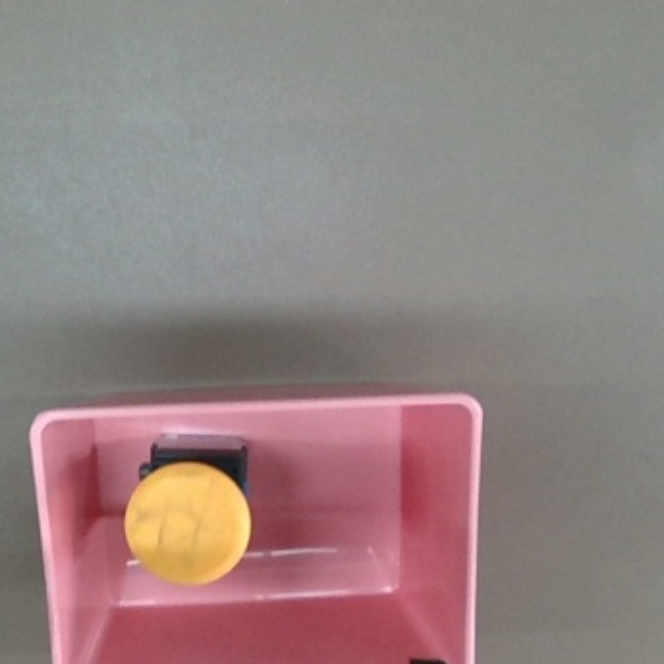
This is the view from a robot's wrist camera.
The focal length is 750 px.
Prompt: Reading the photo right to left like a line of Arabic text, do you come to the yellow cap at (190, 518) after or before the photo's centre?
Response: after

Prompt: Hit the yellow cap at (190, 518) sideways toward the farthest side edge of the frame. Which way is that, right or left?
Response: right

